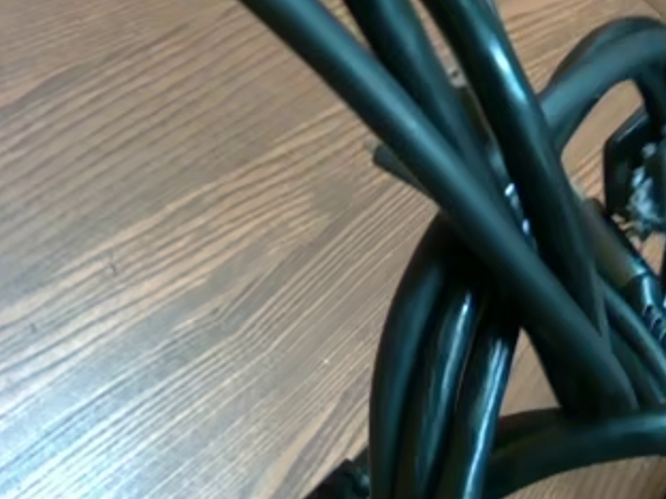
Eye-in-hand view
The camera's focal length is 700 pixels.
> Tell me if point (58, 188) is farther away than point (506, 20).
no
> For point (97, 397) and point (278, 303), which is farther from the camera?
point (278, 303)
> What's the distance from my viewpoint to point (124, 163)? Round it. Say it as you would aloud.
forty-seven centimetres
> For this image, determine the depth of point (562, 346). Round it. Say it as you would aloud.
seven centimetres
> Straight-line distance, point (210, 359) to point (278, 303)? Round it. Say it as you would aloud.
six centimetres
